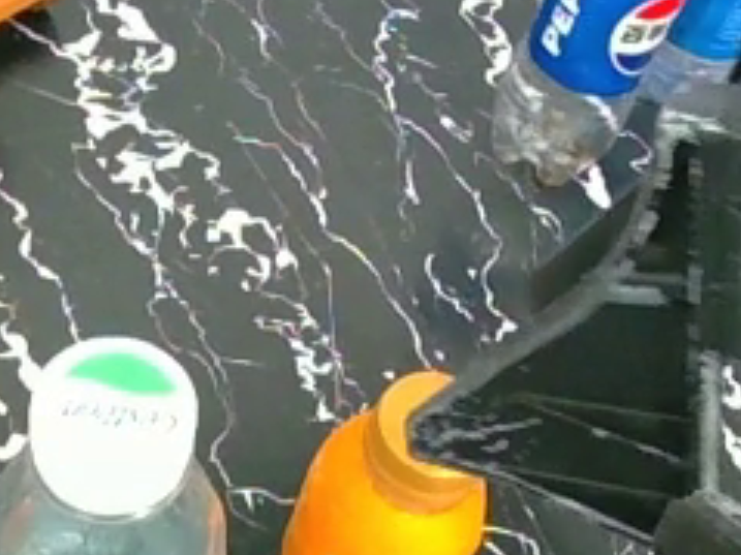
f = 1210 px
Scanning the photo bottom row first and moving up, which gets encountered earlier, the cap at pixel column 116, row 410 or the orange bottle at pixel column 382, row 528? the orange bottle
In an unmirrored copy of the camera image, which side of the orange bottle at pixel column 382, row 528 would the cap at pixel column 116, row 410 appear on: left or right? left
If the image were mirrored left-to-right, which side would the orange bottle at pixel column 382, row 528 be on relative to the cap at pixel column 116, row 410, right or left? left
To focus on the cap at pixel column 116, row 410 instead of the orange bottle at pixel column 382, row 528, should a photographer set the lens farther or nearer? nearer
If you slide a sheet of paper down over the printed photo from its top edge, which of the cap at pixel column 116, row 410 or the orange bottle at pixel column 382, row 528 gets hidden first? the cap
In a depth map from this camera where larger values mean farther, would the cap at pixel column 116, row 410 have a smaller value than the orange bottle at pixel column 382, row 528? yes
